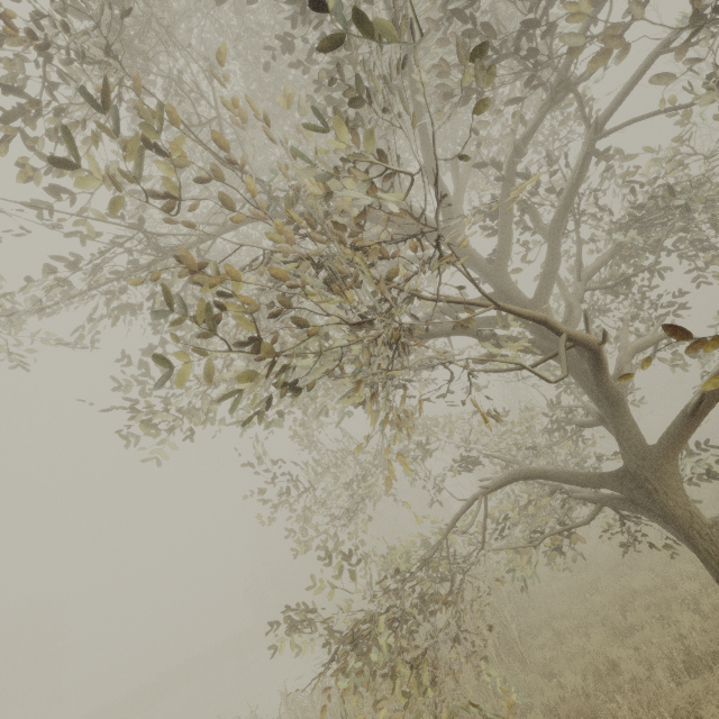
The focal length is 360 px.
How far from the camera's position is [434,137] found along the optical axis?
2203 millimetres

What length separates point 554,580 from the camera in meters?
11.9

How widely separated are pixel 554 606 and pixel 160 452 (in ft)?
39.3

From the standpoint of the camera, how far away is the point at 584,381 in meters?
5.45

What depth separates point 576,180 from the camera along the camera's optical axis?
209 inches

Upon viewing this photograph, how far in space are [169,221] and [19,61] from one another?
1294 millimetres

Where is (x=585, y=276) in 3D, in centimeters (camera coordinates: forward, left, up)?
(673, -424, 155)

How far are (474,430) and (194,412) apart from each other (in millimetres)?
6551

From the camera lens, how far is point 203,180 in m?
2.71

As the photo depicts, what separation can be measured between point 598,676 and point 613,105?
33.7 feet

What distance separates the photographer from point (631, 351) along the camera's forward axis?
5.99 meters

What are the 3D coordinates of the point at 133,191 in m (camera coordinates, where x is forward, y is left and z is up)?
(5.54, 3.49, 2.59)

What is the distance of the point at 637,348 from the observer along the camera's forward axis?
602cm

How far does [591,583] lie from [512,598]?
290cm

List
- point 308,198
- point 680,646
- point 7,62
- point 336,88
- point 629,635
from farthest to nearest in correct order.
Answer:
point 629,635 > point 680,646 > point 336,88 > point 308,198 > point 7,62

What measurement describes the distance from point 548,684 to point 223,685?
29.0m

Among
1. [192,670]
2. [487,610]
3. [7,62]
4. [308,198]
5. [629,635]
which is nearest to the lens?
[7,62]

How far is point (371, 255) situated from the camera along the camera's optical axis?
2.89m

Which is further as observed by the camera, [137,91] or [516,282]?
[516,282]

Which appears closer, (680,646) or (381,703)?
(381,703)

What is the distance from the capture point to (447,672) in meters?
4.84
